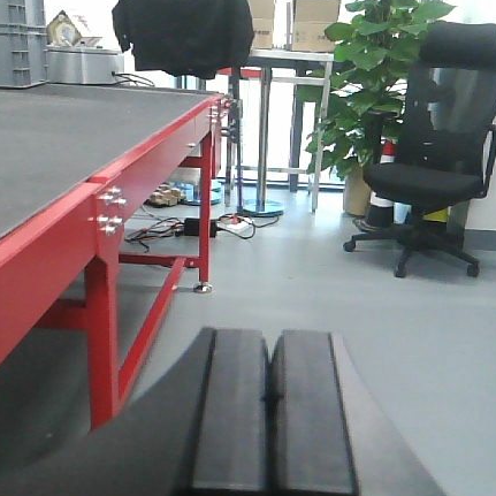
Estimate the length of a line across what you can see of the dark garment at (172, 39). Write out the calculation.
True span ≈ 61.2 cm
Endpoints: (116, 39), (253, 39)
Span in the image = 253 - 116 = 137 px
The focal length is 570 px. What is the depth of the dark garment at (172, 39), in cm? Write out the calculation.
Depth = focal length · true span / span in the image = 570 · 61.2 / 137 = 254.6 cm
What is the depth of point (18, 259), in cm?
56.9
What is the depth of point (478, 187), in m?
2.721
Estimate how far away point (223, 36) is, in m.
2.449
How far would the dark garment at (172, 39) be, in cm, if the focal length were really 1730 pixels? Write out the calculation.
Depth = focal length · true span / span in the image = 1730 · 61.2 / 137 = 772.8 cm
